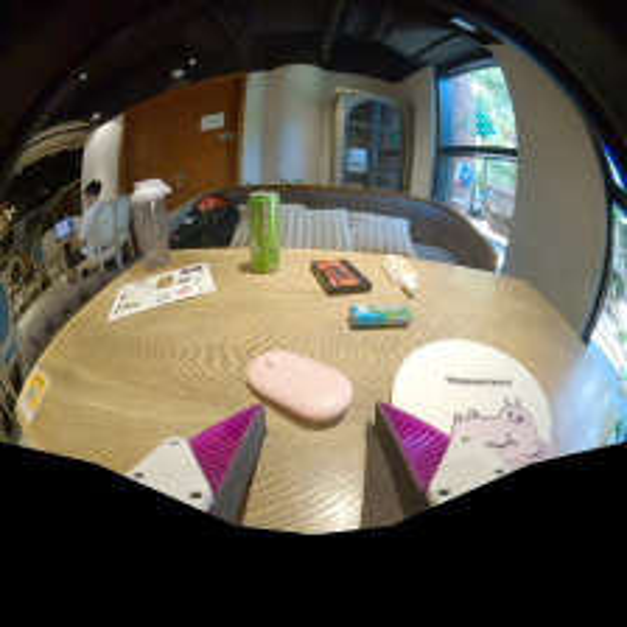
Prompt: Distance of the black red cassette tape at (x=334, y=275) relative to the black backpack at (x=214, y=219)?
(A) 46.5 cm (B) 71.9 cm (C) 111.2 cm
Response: (C) 111.2 cm

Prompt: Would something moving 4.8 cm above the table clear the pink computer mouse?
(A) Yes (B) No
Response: (A) Yes

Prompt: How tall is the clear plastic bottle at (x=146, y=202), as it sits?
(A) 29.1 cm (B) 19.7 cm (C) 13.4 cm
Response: (B) 19.7 cm

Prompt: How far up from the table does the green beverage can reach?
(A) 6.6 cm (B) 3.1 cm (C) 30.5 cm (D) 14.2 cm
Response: (D) 14.2 cm

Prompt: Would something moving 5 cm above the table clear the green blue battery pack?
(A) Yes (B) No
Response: (A) Yes

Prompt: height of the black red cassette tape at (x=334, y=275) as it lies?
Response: 1.8 cm.

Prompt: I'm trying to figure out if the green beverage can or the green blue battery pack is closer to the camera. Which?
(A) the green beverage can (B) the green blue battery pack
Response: (B) the green blue battery pack

